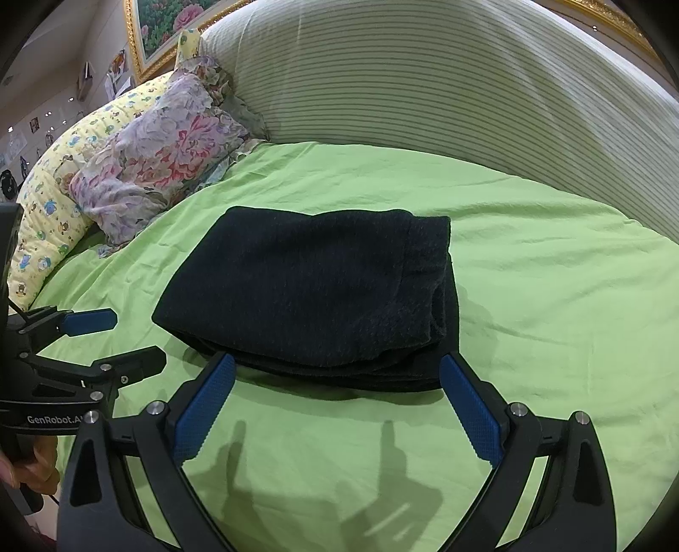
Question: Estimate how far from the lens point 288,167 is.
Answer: The camera is 40.1 centimetres from point 288,167.

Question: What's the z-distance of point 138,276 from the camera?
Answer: Approximately 30.3 centimetres.

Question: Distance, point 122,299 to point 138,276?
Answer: Just about 4.3 centimetres.

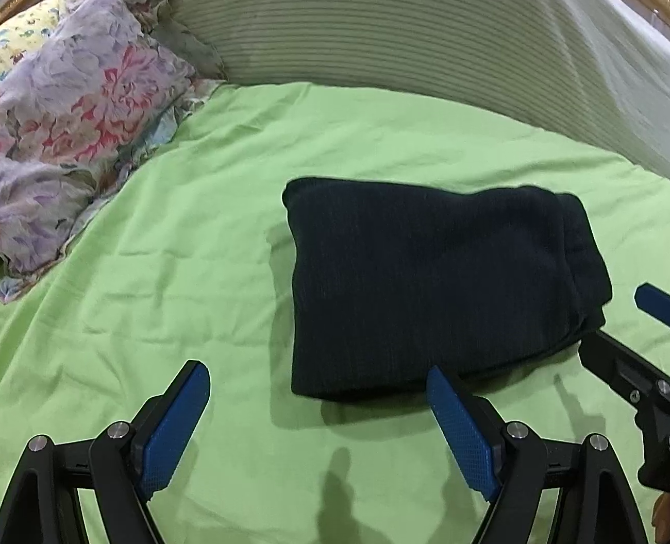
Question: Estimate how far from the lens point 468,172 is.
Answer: The camera is 31.6 centimetres from point 468,172.

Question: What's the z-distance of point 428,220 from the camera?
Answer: Approximately 19.6 centimetres.

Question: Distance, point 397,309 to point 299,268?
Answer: Just about 6.1 centimetres.

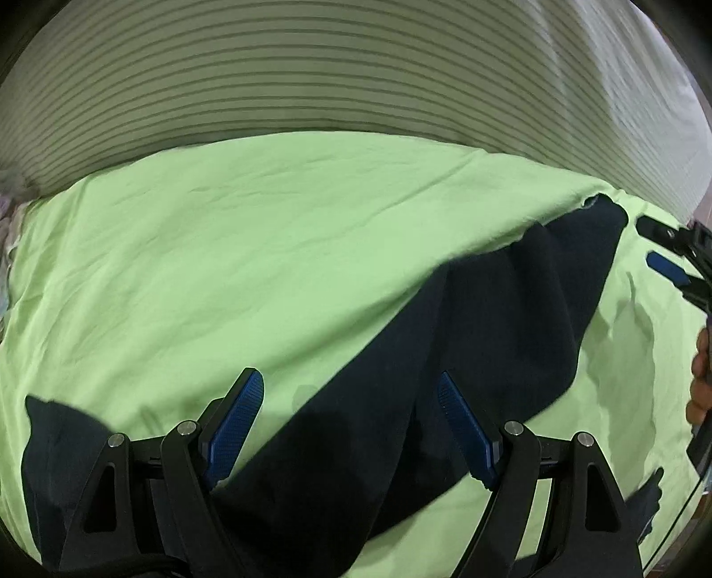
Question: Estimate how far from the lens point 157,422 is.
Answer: The camera is 12.6 centimetres from point 157,422.

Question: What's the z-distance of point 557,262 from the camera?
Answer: Approximately 18.1 centimetres.

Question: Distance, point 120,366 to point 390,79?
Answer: Just about 31.7 centimetres.

